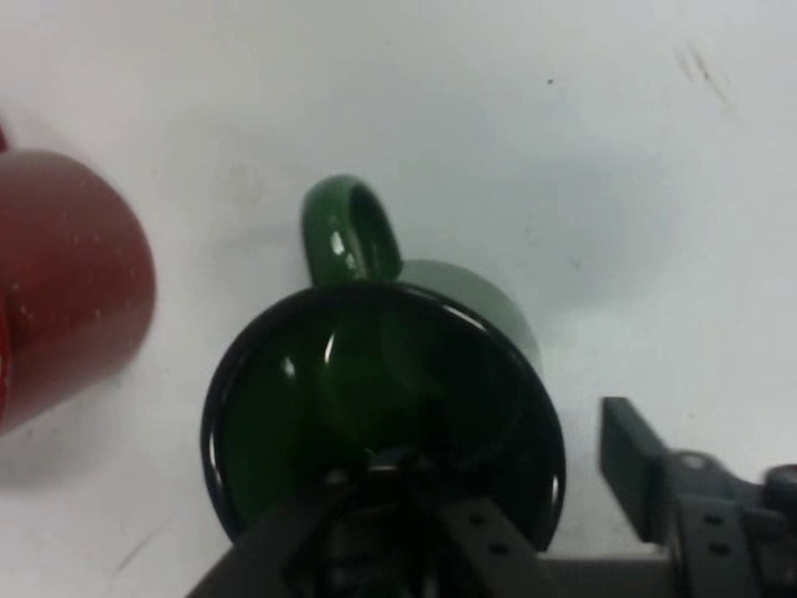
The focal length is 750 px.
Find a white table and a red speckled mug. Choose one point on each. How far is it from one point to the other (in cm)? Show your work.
White table: pixel (559, 125), depth ≈ 24.5 cm
Red speckled mug: pixel (64, 274), depth ≈ 23.4 cm
Difference across the image ≈ 16.2 cm
Depth difference = 24.5 - 23.4 = 1.1 cm
Straight-line distance = sqrt(difference across the image^2 + depth difference^2) = sqrt(16.2^2 + 1.1^2) = 16.2 cm
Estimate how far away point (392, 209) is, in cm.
26.1
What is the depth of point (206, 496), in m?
0.300
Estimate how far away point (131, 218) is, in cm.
27.7
